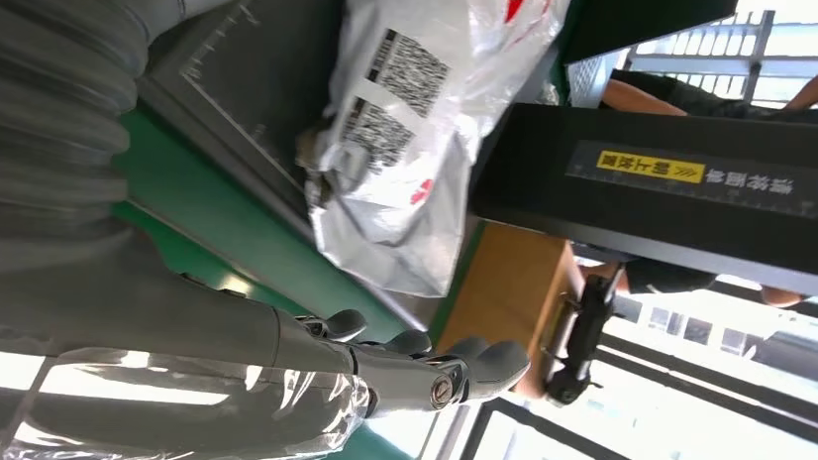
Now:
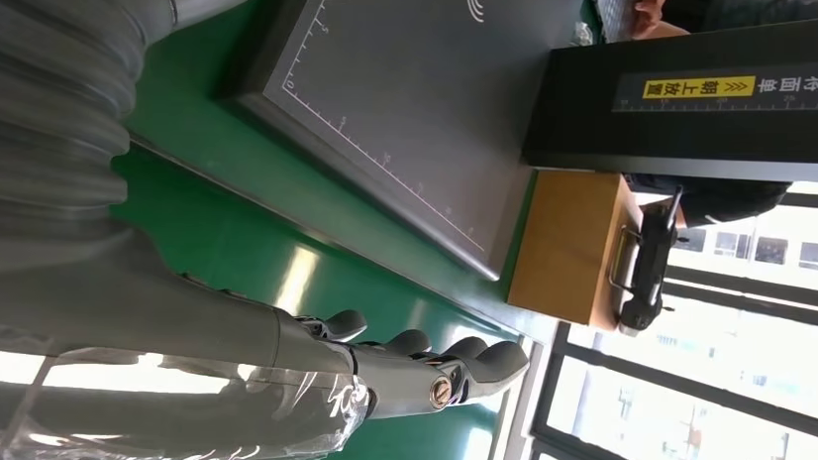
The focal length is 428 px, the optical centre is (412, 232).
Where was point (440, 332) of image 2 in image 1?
hidden
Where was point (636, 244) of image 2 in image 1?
[573, 313]
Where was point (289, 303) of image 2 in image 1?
hidden
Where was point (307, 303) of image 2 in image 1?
hidden
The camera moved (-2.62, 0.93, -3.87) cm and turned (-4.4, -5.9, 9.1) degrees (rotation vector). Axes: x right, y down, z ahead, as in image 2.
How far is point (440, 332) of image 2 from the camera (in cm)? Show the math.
Same point in image 1: hidden, so can't triangulate
Estimated depth ~ 50.6 cm
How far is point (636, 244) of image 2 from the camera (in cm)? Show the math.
Same point in image 1: (573, 313)
Lens distortion: small
Corrected for the turn = (573, 313) rotated by (4.4, 5.9, -9.1) degrees = (632, 252)
Parallax in y = 252 - 244 = 8 px, too small to triangulate
Estimated depth ~ 65.2 cm
